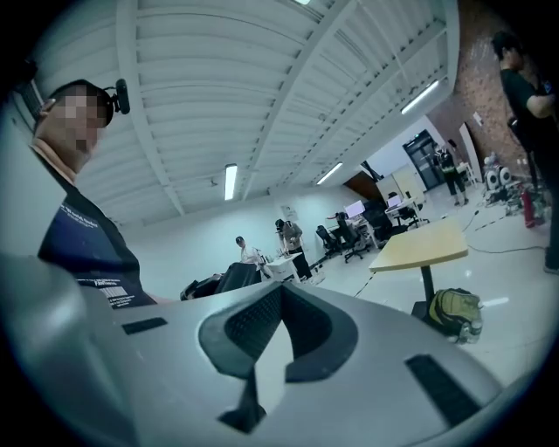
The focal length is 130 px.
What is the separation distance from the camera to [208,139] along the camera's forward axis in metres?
1.659

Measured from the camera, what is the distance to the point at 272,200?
4237 millimetres

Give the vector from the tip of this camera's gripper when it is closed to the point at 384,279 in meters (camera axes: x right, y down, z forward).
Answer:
(1.503, 0.802, 1.396)

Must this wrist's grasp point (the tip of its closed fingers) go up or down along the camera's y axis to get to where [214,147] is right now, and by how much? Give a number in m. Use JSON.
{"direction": "up", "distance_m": 1.263}

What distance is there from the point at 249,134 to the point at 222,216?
7.620ft

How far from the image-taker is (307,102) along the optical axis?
166.5 centimetres

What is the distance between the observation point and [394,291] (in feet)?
3.824

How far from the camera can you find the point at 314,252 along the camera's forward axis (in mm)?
4083

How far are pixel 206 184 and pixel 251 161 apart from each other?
111.4 centimetres

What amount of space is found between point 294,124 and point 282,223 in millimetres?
2026

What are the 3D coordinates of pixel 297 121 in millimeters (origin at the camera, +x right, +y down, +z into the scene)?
(300, -1778, 2026)

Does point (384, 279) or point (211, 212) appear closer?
point (384, 279)

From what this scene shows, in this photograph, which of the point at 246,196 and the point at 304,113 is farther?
the point at 246,196

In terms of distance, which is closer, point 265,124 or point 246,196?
point 265,124

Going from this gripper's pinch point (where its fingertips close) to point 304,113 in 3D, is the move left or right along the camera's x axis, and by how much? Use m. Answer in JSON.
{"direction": "right", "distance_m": 0.416}

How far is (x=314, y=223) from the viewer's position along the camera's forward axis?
4.489 m

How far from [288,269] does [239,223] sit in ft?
6.267

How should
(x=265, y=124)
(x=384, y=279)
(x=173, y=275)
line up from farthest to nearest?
(x=173, y=275) > (x=265, y=124) > (x=384, y=279)

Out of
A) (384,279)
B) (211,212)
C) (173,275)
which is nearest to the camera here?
(384,279)

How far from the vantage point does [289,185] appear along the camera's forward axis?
430.8cm

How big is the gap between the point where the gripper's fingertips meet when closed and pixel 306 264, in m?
3.154

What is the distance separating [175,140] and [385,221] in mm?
3903

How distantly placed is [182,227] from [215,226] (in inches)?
34.92

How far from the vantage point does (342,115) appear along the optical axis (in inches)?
82.40

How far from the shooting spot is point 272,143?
2.392 meters

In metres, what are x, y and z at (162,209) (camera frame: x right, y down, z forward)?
(-2.864, -0.278, 2.554)

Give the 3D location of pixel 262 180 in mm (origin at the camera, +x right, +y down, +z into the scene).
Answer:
(-526, -1162, 3669)
